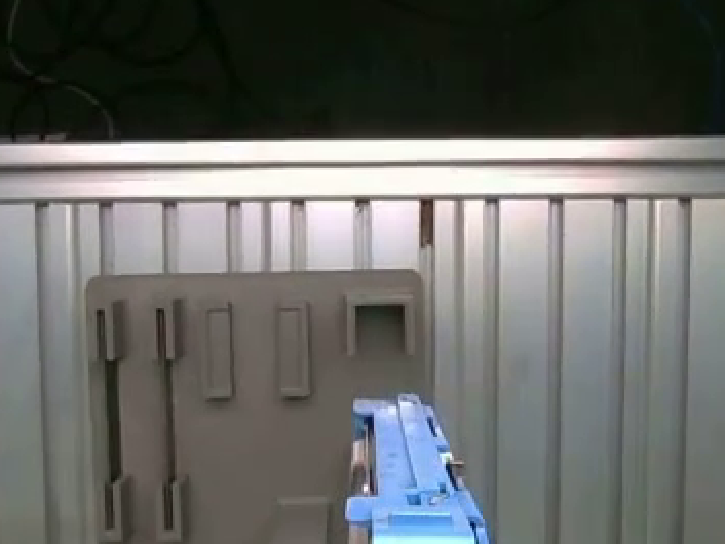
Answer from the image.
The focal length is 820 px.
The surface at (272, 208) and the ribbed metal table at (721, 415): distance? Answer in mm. 308 mm
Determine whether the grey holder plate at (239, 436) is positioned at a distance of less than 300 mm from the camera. No
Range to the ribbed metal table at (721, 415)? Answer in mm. 506 mm
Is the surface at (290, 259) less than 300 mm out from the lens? No
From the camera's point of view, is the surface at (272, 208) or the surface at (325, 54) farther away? The surface at (325, 54)
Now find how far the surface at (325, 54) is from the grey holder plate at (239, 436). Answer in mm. 923 mm
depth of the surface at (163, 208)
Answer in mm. 503 mm
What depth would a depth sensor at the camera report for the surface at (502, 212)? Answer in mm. 502 mm
